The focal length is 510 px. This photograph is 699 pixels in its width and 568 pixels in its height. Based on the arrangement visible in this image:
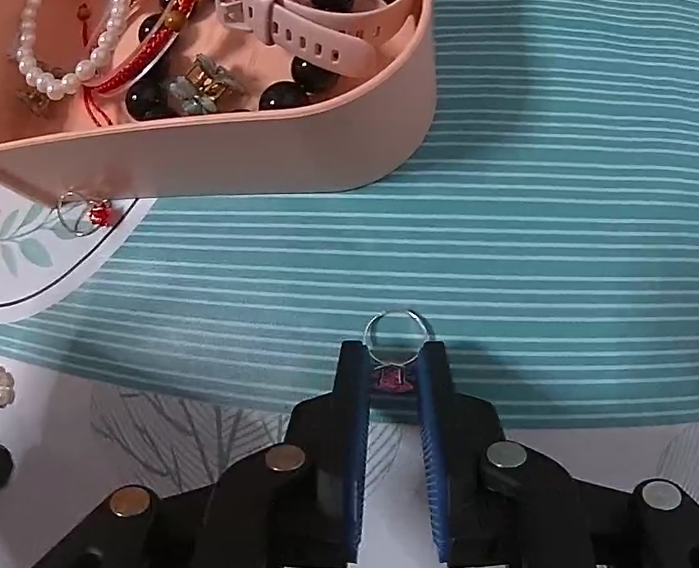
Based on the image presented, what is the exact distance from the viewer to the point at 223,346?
0.144 metres

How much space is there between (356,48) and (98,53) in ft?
0.333

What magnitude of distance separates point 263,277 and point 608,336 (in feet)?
0.323

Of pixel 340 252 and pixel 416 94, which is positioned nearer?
pixel 416 94

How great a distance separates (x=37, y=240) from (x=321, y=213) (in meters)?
0.116

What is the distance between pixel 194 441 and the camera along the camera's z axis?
0.140 m

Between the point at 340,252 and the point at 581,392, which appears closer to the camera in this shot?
the point at 581,392

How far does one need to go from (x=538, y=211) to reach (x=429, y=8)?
0.210ft

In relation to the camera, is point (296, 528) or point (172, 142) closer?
point (296, 528)

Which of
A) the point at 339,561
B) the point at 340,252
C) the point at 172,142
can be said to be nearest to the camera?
the point at 339,561

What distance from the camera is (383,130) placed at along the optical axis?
119 millimetres

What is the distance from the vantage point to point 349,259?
0.464ft

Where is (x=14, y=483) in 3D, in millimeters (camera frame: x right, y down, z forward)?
(-129, 79, 151)

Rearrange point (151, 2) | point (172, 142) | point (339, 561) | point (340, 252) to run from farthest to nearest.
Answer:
point (151, 2) > point (340, 252) > point (172, 142) > point (339, 561)

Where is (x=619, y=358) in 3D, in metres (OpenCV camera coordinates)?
(0.072, 0.021, 0.121)

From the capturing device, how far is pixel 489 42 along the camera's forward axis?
0.478 feet

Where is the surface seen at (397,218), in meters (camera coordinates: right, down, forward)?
(0.014, -0.018, 0.141)

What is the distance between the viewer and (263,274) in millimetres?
146

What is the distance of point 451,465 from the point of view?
78 millimetres

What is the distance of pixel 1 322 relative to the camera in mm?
165

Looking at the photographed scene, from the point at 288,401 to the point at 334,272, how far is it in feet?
0.126

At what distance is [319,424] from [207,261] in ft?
0.256

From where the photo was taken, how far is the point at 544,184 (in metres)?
0.134
